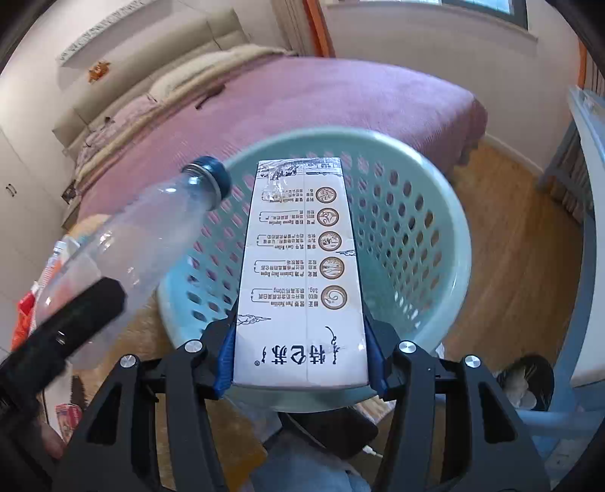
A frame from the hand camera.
Prompt: Locate the white milk carton with one point.
Response: (x=303, y=273)

Prompt: Camera-wise, the point at (x=151, y=79) or the point at (x=419, y=211), which is closer?
Response: the point at (x=419, y=211)

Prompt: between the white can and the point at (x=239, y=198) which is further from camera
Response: I can't spot any white can.

Prompt: Depth check: which is nearer the camera, the point at (x=301, y=148) or the point at (x=411, y=69)?
Response: the point at (x=301, y=148)

